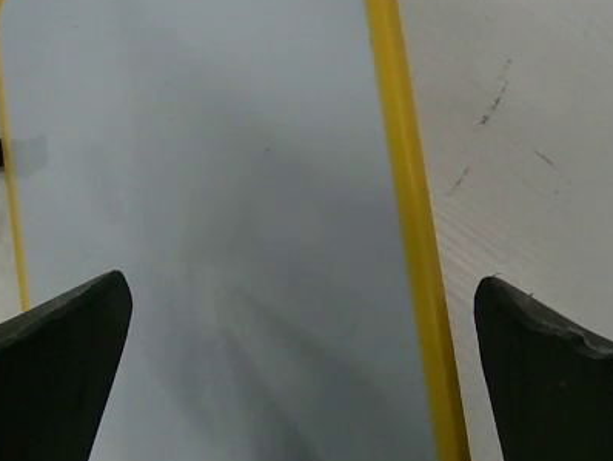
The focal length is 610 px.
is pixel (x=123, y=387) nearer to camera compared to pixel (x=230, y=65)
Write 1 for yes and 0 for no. 0
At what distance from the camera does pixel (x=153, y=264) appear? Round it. ~0.20 m
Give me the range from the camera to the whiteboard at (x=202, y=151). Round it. ~0.17 m
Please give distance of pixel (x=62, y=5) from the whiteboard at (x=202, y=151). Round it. ~0.10 m
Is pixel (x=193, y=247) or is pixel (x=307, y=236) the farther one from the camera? Pixel (x=193, y=247)
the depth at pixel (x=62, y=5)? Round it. ~0.22 m
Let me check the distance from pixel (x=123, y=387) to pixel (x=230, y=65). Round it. ~0.12 m
